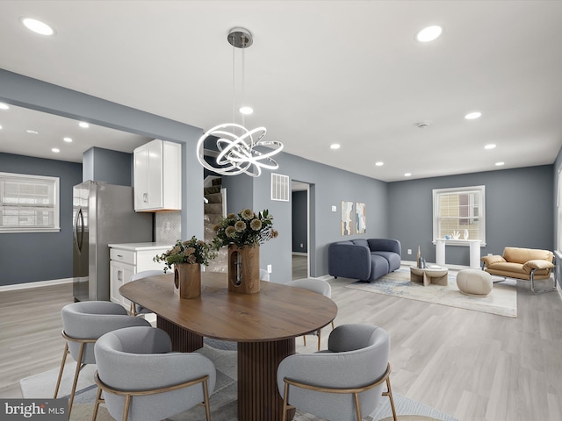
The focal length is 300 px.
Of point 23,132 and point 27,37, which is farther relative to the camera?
point 23,132

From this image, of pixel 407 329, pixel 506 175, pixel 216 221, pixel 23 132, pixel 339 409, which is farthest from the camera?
pixel 506 175

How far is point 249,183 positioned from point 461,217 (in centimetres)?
601

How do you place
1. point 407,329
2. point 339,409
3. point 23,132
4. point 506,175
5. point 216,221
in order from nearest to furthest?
point 339,409
point 407,329
point 23,132
point 216,221
point 506,175

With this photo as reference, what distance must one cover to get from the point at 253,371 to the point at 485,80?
301 cm

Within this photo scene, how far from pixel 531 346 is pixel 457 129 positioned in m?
2.70

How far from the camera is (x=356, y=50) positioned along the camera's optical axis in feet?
7.13

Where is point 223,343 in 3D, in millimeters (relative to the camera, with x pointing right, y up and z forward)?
(-605, -1400, 3129)

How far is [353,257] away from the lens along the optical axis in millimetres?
5859

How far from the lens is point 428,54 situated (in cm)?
224

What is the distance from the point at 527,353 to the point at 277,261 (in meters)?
3.40

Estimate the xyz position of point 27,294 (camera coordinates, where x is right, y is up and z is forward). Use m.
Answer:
(-4.38, -1.45, 5.14)

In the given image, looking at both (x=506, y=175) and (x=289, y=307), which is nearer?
(x=289, y=307)

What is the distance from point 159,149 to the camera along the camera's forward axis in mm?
3938

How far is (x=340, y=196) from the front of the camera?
6.90 meters

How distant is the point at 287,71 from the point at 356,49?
596 mm

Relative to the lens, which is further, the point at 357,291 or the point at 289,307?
the point at 357,291

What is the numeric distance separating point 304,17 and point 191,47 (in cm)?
85

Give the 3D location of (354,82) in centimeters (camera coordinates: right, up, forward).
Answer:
(67, 116, 270)

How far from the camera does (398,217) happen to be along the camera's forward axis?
29.2 ft

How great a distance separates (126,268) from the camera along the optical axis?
3.83 metres

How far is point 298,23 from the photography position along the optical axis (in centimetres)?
188

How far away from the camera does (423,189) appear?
27.5 ft
